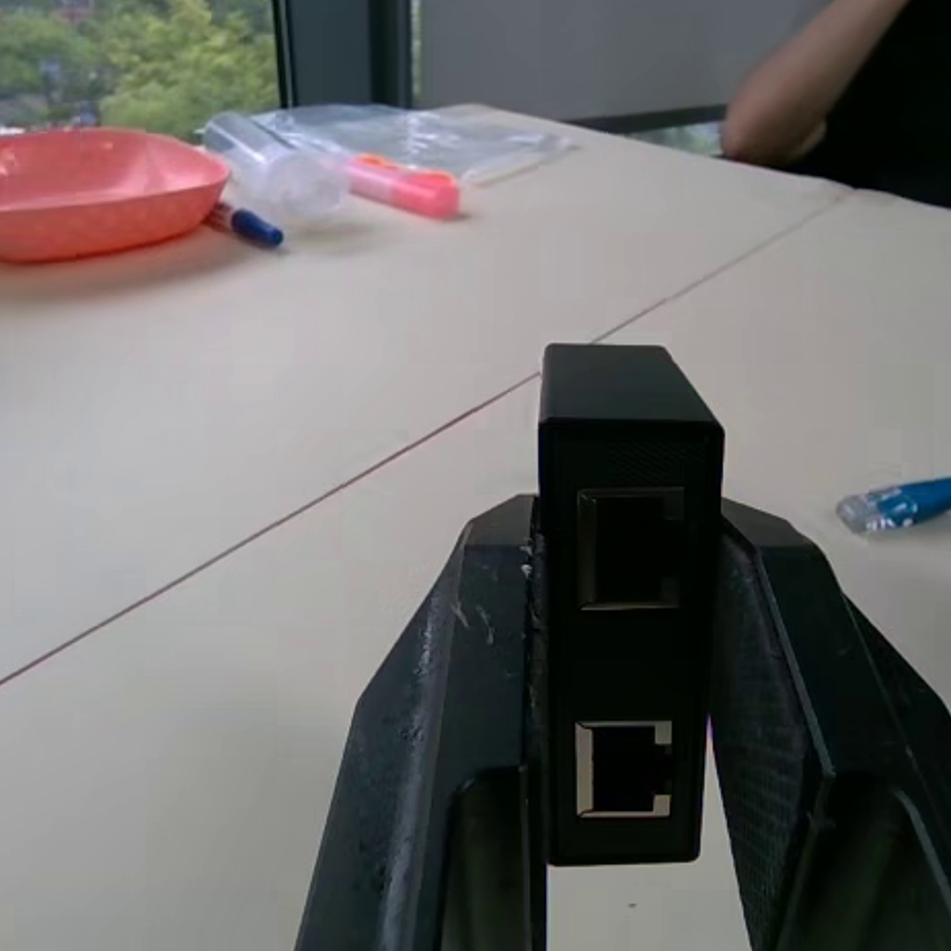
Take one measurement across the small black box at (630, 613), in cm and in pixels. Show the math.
Actual size ≈ 6.4 cm
Edges: (630, 348), (630, 863)
Size in the image = 863 − 348 = 515 px
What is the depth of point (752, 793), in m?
0.070
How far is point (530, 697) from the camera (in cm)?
6.2
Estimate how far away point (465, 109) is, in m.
0.744
